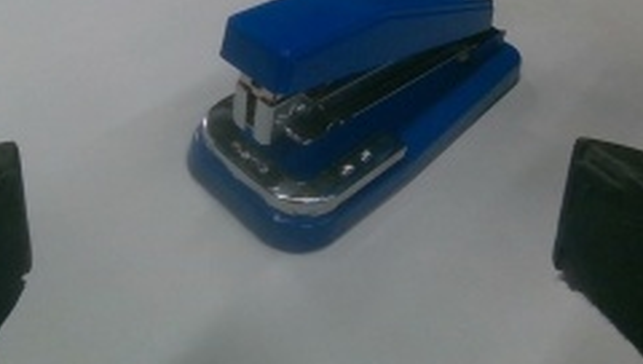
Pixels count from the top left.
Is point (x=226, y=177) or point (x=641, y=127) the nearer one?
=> Point (x=226, y=177).
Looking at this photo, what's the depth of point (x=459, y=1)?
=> Approximately 19.7 cm.
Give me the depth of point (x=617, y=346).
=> Approximately 16.8 cm.
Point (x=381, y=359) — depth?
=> Approximately 15.4 cm.
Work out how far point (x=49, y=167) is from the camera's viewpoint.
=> Approximately 17.8 cm.
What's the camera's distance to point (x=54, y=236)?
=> Approximately 16.1 cm.
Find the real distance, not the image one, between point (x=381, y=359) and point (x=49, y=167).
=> Approximately 11.6 cm.
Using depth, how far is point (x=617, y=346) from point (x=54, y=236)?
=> Approximately 15.5 cm.
